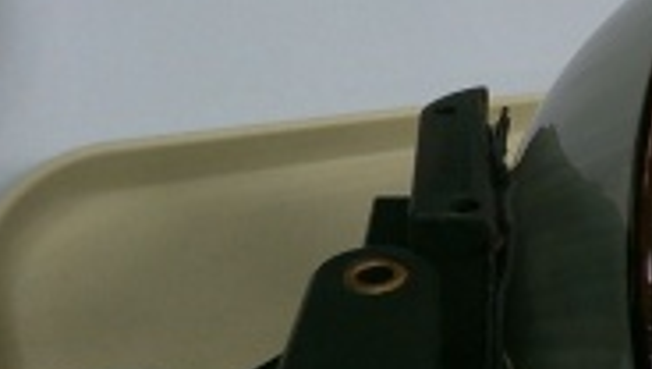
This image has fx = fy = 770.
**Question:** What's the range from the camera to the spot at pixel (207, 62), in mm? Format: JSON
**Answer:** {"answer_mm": 228}

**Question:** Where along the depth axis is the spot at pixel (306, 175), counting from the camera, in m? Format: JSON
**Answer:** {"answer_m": 0.216}

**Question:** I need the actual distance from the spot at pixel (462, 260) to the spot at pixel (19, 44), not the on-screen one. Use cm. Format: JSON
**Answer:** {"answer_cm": 16.6}

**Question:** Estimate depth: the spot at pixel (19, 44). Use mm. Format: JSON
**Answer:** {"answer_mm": 212}

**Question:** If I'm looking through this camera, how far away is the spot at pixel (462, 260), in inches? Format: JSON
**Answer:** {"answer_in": 3.2}

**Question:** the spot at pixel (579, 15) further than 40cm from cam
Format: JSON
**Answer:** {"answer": false}

